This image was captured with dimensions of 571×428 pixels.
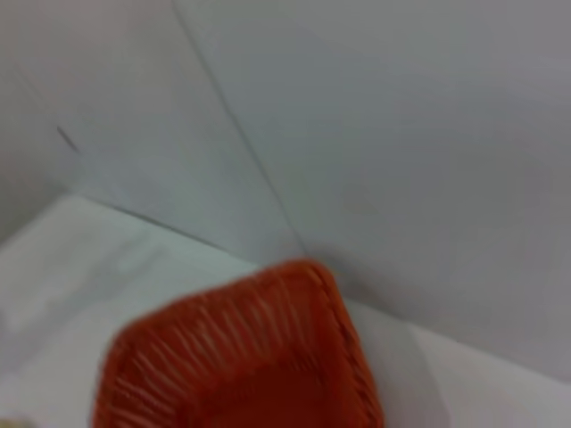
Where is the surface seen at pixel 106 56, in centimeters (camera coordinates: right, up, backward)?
(-15.0, 12.9, -44.3)

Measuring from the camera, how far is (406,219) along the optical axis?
343 mm

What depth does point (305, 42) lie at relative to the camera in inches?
11.01

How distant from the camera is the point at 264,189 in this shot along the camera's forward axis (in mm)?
438

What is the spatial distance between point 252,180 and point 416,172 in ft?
0.561

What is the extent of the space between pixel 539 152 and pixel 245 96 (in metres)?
0.185

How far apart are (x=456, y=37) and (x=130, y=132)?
0.384 meters

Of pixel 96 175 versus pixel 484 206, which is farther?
pixel 96 175

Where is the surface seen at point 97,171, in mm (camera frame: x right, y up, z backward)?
(-254, 57, -712)

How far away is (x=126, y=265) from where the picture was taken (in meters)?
0.685

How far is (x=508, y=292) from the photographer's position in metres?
0.334

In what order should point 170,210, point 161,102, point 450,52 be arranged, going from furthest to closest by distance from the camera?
1. point 170,210
2. point 161,102
3. point 450,52

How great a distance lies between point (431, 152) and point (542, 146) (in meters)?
0.058

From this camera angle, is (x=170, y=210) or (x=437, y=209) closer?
(x=437, y=209)

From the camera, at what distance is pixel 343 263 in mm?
449

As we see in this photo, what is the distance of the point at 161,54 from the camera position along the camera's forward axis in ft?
1.255

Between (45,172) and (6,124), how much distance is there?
0.105 meters

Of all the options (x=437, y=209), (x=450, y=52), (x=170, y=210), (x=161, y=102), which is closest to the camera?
(x=450, y=52)

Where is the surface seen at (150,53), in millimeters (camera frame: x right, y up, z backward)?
(-102, 117, -392)

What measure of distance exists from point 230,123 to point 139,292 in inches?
12.54

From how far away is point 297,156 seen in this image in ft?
1.204

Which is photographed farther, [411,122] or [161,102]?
[161,102]

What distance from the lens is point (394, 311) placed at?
45.8cm
